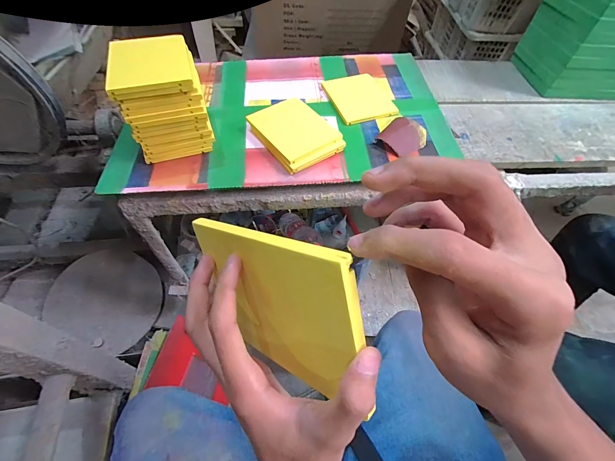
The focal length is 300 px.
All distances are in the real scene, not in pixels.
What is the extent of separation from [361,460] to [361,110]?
1.828ft

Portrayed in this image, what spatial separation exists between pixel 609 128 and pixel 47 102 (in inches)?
40.63

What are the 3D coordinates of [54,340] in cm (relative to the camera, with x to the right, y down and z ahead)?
(-32.1, 14.0, 38.2)

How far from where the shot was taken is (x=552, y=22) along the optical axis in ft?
2.046

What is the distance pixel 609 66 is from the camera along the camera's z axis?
59.1cm

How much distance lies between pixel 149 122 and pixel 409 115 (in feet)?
1.507

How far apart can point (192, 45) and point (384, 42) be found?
29.77 inches

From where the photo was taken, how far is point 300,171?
0.501 metres

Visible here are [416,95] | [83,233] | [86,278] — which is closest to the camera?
[416,95]

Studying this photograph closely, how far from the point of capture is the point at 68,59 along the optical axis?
57.6cm

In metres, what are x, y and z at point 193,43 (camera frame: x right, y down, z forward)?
(-0.442, -0.729, 1.171)

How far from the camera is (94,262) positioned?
2.978 feet

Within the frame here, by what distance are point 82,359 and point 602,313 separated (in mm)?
1455

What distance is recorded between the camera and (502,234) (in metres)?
0.126

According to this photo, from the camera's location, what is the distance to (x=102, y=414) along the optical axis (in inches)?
19.91

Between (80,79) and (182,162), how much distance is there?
16.08 inches

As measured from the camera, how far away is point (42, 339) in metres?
0.362

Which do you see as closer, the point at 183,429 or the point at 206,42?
the point at 183,429

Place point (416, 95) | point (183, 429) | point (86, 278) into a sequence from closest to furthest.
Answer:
1. point (183, 429)
2. point (416, 95)
3. point (86, 278)

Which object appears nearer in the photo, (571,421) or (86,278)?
(571,421)

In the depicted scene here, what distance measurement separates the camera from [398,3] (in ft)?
3.624

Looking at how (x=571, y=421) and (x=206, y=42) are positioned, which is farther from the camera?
(x=206, y=42)

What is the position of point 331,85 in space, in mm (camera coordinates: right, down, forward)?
(50, -305, 634)
